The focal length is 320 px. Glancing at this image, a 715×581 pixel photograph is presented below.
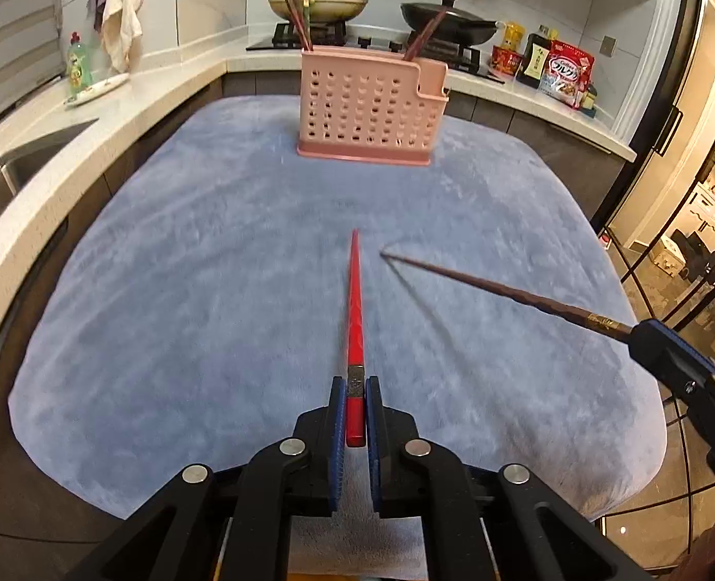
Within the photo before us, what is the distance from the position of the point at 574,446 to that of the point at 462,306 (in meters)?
0.165

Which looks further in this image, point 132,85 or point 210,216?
point 132,85

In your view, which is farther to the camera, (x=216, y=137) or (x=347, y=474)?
(x=216, y=137)

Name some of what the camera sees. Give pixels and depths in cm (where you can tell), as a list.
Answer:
- stove (381, 39)
- utensil holder (370, 104): 33.7 cm
- bench (199, 277): 25.3 cm

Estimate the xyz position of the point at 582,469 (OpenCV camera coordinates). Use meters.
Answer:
(0.191, 0.149, 0.186)

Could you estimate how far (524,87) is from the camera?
811 mm

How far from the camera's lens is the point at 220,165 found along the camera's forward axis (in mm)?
361

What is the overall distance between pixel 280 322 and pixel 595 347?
0.315 metres

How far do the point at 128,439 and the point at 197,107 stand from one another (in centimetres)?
66.6

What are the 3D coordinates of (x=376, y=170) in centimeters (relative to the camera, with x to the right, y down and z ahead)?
(2.5, -15.4, 38.9)

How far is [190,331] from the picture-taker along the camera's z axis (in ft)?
0.729

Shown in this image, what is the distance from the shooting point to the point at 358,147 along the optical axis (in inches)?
15.23

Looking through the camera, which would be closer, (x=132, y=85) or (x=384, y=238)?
(x=384, y=238)

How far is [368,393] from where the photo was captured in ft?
0.360

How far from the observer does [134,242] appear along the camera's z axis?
0.875 feet

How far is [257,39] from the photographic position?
0.850 metres

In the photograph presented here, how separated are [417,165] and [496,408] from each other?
0.330 metres

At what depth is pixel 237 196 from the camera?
0.325 metres
